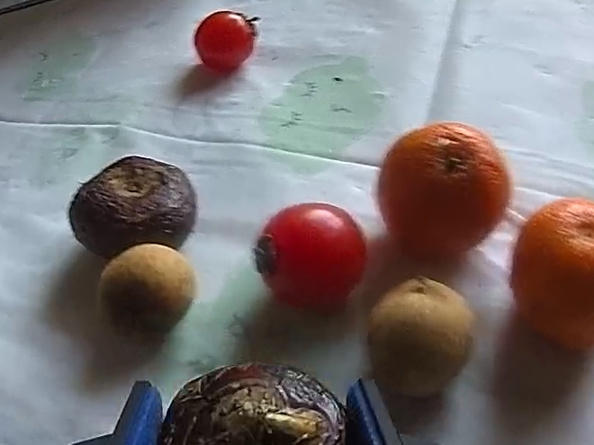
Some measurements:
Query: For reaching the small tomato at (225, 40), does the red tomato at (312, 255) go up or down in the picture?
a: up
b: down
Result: a
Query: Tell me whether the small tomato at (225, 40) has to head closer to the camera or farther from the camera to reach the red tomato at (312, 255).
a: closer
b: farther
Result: a
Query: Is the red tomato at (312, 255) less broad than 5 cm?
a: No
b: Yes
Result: b
